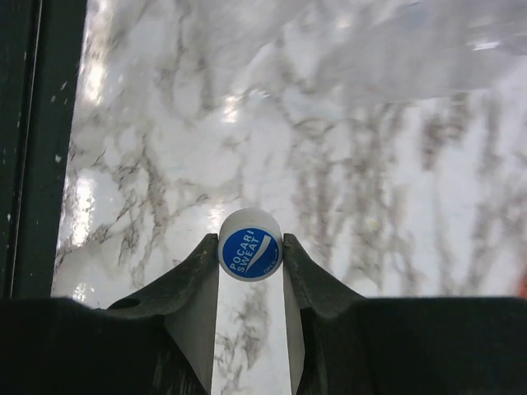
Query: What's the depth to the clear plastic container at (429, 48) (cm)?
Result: 36.4 centimeters
